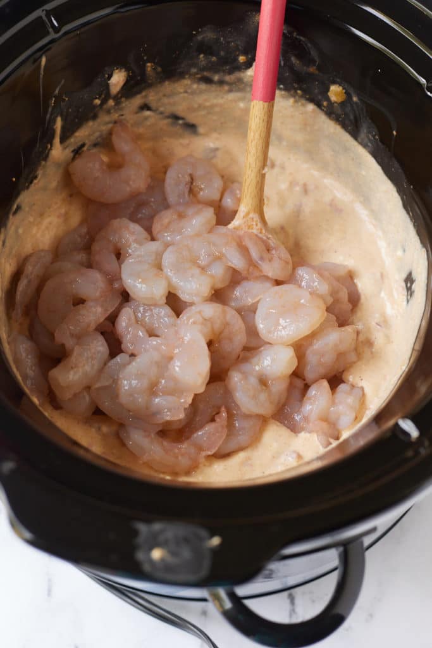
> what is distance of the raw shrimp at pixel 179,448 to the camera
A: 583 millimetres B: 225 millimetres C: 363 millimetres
A
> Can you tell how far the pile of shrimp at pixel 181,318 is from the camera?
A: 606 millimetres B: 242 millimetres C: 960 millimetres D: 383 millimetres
A
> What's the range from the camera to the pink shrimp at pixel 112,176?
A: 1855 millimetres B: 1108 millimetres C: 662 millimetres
C
